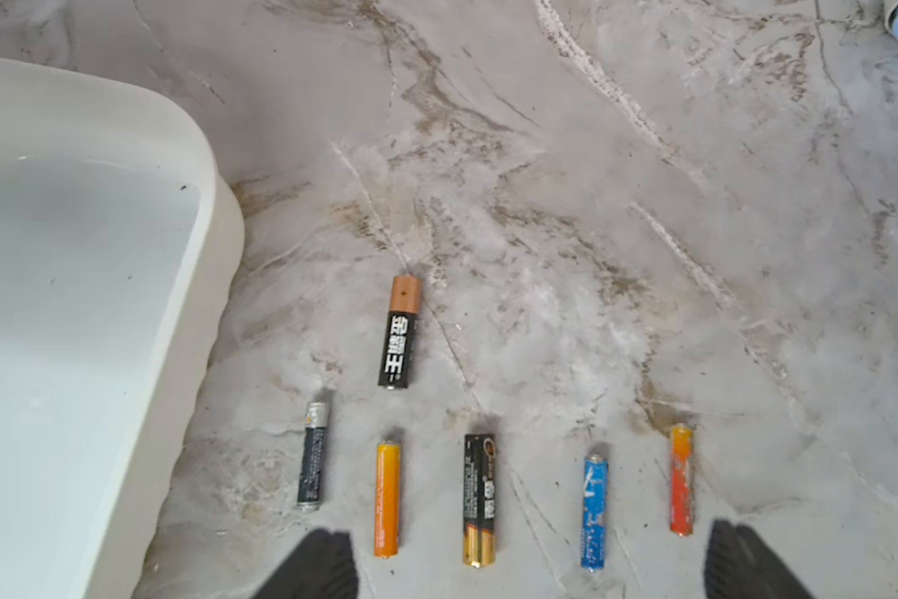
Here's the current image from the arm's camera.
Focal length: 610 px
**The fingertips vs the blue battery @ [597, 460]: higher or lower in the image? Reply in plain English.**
In the image, the fingertips appear lower than the blue battery @ [597, 460].

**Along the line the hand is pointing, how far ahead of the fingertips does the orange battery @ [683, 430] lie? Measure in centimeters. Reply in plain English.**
The approach-axis offset between the TCP and the orange battery @ [683, 430] is 14.7 cm.

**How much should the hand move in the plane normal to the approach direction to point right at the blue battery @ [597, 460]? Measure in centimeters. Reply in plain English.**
The in-plane displacement from the gripper axis to the blue battery @ [597, 460] amounts to 2.7 cm to the right and 13.0 cm down.

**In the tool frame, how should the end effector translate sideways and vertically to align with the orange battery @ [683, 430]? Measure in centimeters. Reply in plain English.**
In the gripper's own frame, pointing the fingers straight at the orange battery @ [683, 430] calls for a shift of 6.7 cm to the right and 12.2 cm down.

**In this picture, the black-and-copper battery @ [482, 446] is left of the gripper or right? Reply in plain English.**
To line up with the black-and-copper battery @ [482, 446], the gripper must shift left.

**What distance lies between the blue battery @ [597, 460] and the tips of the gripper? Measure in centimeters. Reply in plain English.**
Right now, the blue battery @ [597, 460] is 19.2 cm from the gripper tips.

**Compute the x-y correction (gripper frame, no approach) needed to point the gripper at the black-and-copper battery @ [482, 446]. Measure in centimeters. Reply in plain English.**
The sideways and vertical offset from the gripper's axis to the black-and-copper battery @ [482, 446] is 2.4 cm to the left and 12.0 cm down.

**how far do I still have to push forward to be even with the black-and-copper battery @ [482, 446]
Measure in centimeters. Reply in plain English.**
The approach depth from the fingertips to the black-and-copper battery @ [482, 446] is about 13.6 cm.

